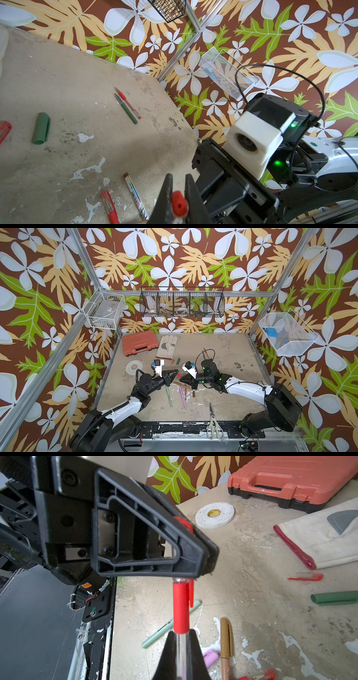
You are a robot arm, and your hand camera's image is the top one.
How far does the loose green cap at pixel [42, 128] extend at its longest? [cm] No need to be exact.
6
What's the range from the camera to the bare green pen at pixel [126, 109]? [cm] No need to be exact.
41
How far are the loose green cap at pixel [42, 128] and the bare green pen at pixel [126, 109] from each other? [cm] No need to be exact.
21
